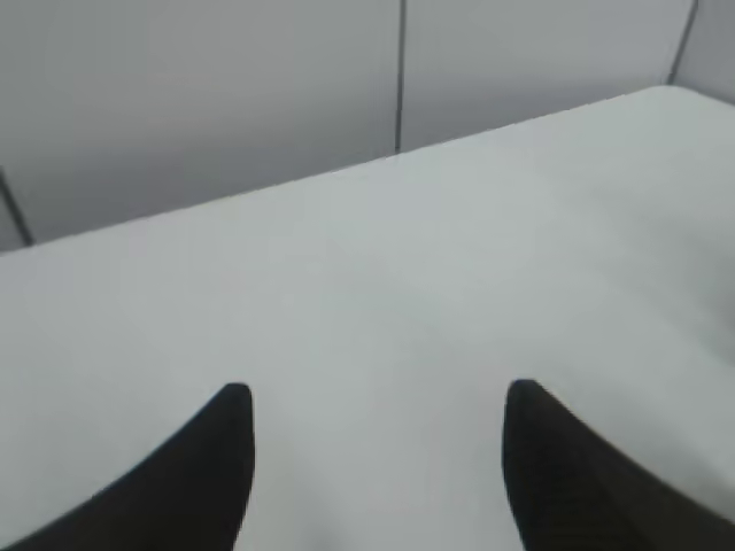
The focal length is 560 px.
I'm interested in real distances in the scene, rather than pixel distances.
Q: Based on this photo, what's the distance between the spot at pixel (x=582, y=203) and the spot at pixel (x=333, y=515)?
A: ~33.5 cm
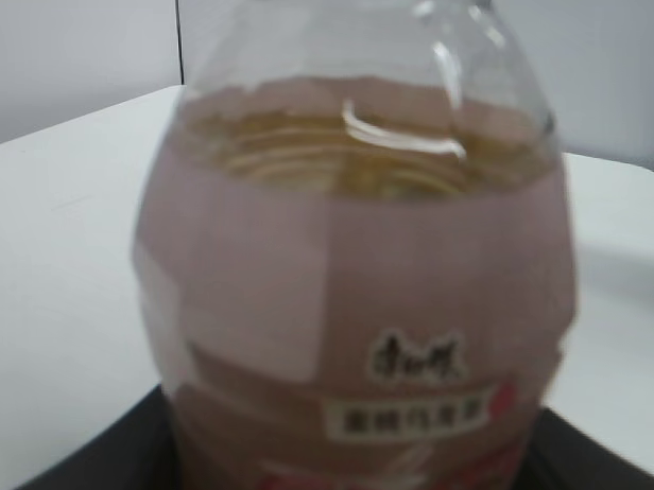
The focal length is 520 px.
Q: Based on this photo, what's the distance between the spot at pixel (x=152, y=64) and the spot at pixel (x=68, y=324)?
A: ~49.8 cm
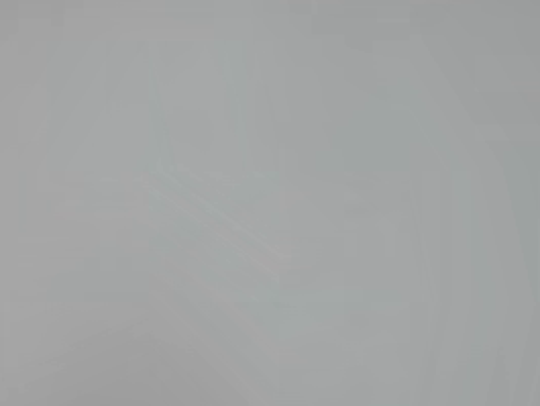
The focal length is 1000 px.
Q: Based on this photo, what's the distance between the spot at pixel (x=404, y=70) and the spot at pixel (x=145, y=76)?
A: ~15.7 cm
